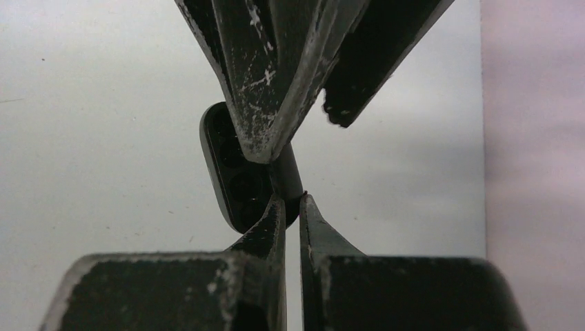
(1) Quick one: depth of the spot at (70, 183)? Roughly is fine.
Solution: about 30 cm
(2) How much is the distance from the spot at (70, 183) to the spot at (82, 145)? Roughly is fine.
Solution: about 4 cm
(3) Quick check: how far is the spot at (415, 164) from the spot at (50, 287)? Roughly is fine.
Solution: about 47 cm
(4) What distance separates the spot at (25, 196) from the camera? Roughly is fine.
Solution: about 28 cm
